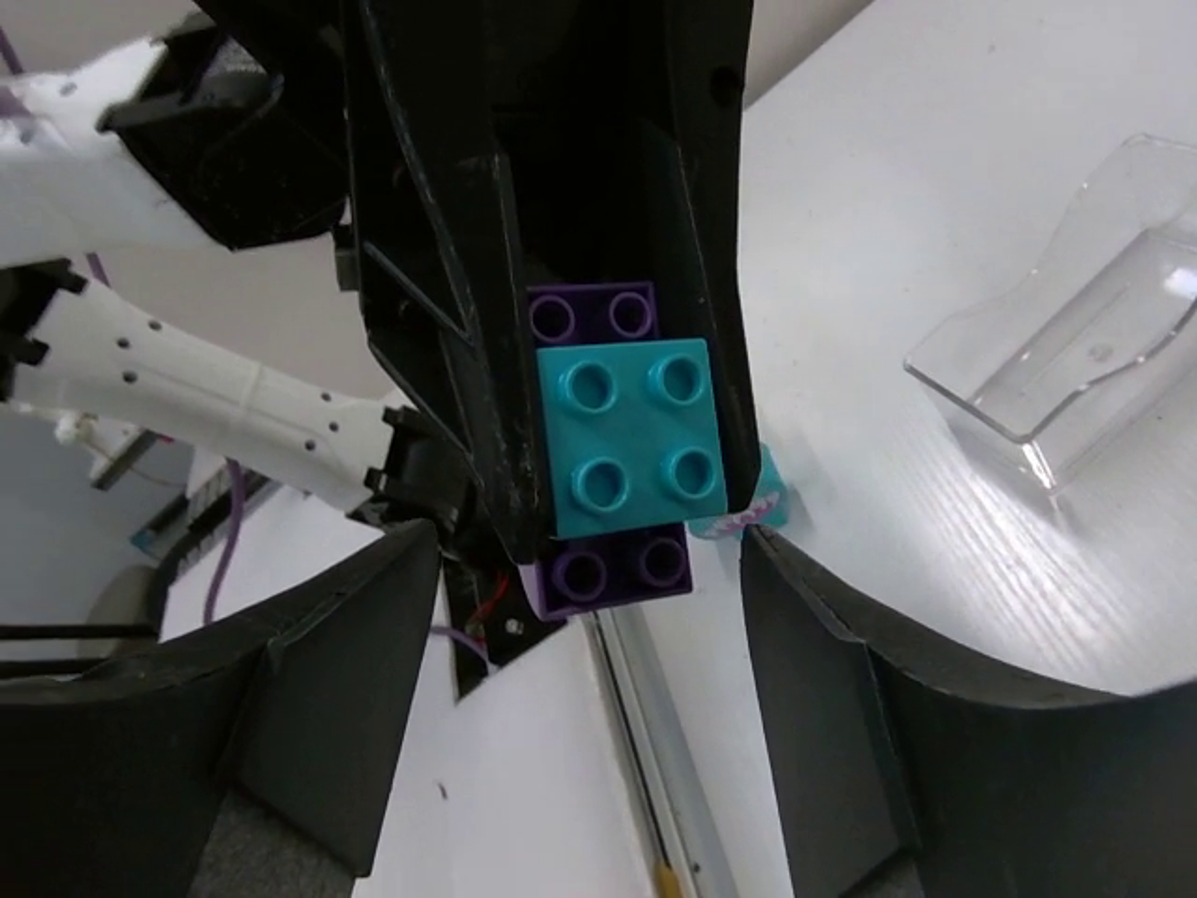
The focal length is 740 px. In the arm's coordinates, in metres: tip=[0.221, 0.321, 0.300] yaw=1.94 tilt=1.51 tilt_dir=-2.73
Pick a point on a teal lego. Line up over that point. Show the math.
Teal lego: at (629, 406)
Going straight down, the gripper lands at: (586, 538)
Error right in the image ~ 0.026 m
Error up in the image ~ 0.007 m
Image right, in the arm's axes = (cos(yaw), sin(yaw)) = (cos(1.94), sin(1.94)) = (-0.361, 0.933)
Image up, in the arm's axes = (-sin(yaw), cos(yaw)) = (-0.933, -0.361)
Move = error right * image right + error up * image up = 0.026 * (-0.361, 0.933) + 0.007 * (-0.933, -0.361) = (-0.016, 0.022) m
New position = tip + move = (0.221, 0.321) + (-0.016, 0.022) = (0.205, 0.343) m
Distance to move = sqrt((-0.016)**2 + 0.022**2) = 0.027 m
Lined up already (within 0.02 m)? 0.027 >= 0.02, so no
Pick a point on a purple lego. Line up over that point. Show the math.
Purple lego: at (633, 565)
Going straight down, the gripper lands at: (586, 538)
Error right in the image ~ 0.014 m
Error up in the image ~ -0.012 m
Image right, in the arm's axes = (cos(yaw), sin(yaw)) = (cos(1.94), sin(1.94)) = (-0.361, 0.933)
Image up, in the arm's axes = (-sin(yaw), cos(yaw)) = (-0.933, -0.361)
Move = error right * image right + error up * image up = 0.014 * (-0.361, 0.933) + (-0.012) * (-0.933, -0.361) = (0.006, 0.017) m
New position = tip + move = (0.221, 0.321) + (0.006, 0.017) = (0.227, 0.338) m
Distance to move = sqrt(0.006**2 + 0.017**2) = 0.018 m
Lined up already (within 0.02 m)? 0.018 < 0.02, so yes
